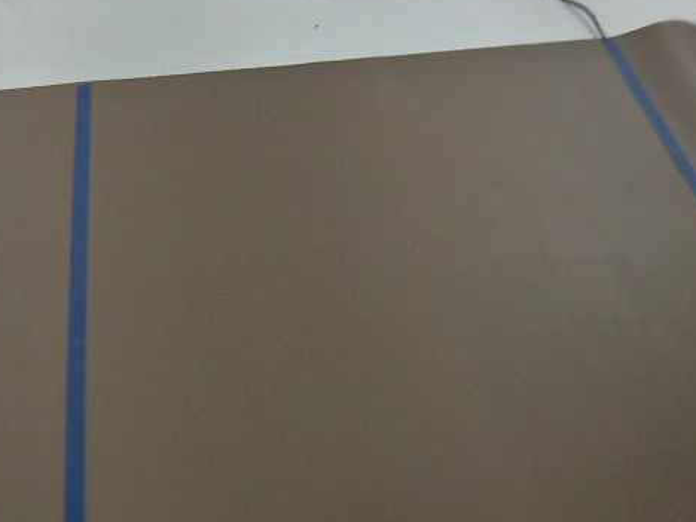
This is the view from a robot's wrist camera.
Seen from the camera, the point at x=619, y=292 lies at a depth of 0.396 m.
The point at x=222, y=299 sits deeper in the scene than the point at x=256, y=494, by 0.054 m.
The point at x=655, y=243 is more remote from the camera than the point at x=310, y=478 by 0.064 m.
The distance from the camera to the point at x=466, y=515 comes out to 0.338 m.
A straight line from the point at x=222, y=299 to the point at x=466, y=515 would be 0.174 m long.
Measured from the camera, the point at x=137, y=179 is 0.442 m away.
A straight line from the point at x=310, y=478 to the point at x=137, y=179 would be 0.220 m long.
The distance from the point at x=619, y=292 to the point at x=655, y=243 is 0.043 m.
